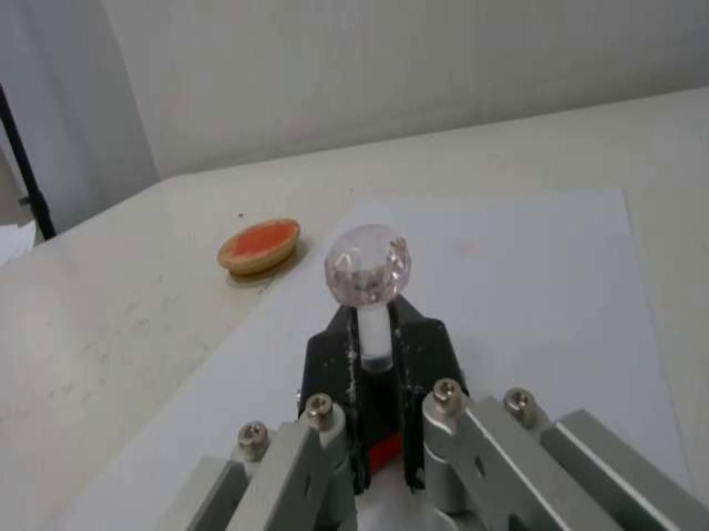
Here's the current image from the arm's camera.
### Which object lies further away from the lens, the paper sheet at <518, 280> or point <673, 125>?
Point <673, 125>, by depth.

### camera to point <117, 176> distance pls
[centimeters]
Roughly 75.6 cm.

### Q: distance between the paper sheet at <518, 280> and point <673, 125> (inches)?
It's about 9.0 in.

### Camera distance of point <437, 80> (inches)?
I'd estimate 17.2 in.

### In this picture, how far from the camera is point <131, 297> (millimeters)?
269 mm.

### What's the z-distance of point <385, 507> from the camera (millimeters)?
The camera is 111 mm from point <385, 507>.

